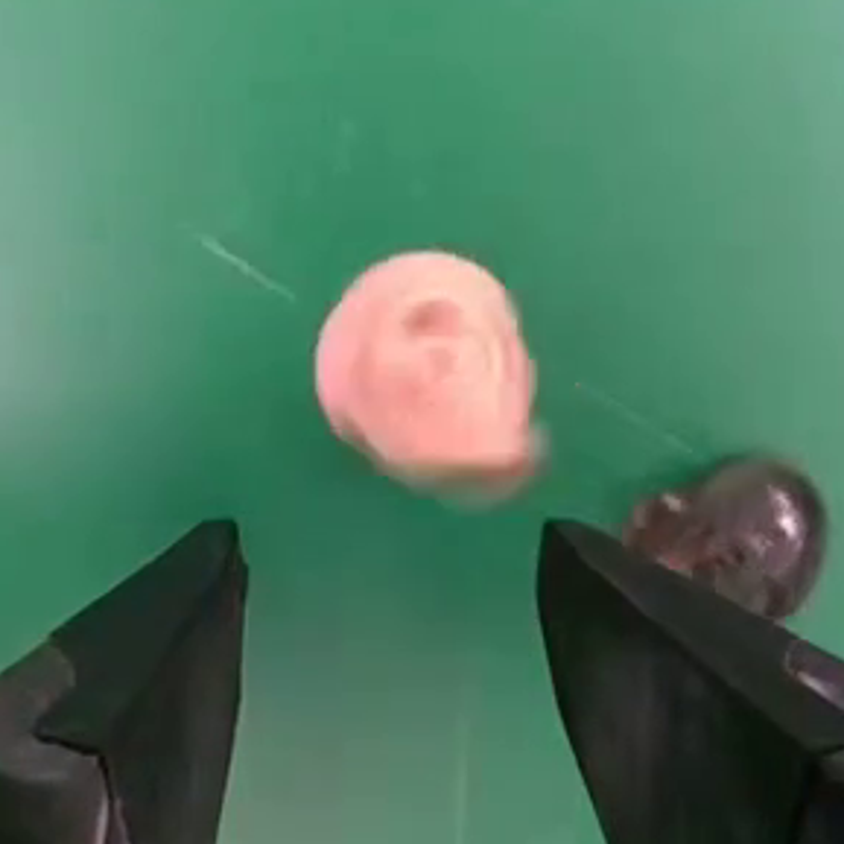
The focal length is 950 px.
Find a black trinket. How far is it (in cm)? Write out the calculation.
Pixel: (728, 527)
Edge pixels: (674, 488), (822, 564)
Span in pixels = √((822 - 674)² + (564 - 488)²) = 166 px
Real span ≈ 2.1 cm
Depth = focal length × real span / span in pixels = 950 × 2.1 / 166 = 12.0 cm
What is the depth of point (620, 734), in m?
0.085
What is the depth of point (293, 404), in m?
0.118
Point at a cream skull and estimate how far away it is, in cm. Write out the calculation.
Pixel: (427, 372)
Edge pixels: (409, 252), (439, 495)
Span in pixels = √((439 - 409)² + (495 - 252)²) = 245 px
Real span ≈ 3.1 cm
Depth = focal length × real span / span in pixels = 950 × 3.1 / 245 = 12.0 cm
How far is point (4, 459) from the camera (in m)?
0.114
